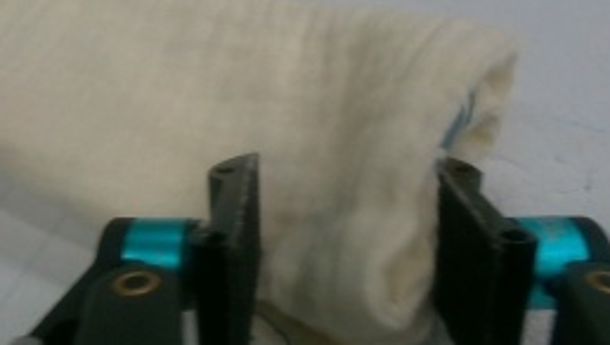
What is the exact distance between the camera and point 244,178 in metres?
0.083

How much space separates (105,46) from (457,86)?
0.078 meters

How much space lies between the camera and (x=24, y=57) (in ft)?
0.381

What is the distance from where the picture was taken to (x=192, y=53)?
0.111 m

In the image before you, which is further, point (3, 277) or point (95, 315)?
point (3, 277)

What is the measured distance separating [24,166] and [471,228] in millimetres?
85

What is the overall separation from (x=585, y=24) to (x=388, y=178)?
88 mm

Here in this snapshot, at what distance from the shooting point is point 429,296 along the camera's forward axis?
84mm

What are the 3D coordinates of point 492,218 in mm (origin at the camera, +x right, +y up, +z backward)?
(26, -6, -71)

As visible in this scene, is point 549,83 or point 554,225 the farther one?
point 549,83

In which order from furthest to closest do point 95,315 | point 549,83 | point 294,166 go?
point 549,83
point 294,166
point 95,315

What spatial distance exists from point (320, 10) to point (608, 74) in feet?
0.239

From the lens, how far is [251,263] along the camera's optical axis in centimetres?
7.8

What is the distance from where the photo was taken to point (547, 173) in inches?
4.51

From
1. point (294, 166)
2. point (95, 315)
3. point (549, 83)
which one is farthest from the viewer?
point (549, 83)

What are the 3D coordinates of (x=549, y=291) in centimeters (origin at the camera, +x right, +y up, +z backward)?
(3.3, -1.6, -7.1)

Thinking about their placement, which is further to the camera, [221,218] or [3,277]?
[3,277]

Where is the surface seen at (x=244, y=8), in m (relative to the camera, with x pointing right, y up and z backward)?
(-0.014, 0.037, -0.116)

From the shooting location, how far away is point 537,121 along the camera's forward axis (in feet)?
0.399

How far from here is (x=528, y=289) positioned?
6.8 cm

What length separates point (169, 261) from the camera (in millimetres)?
69

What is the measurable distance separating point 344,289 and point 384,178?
1.9 cm

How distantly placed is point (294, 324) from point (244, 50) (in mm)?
58
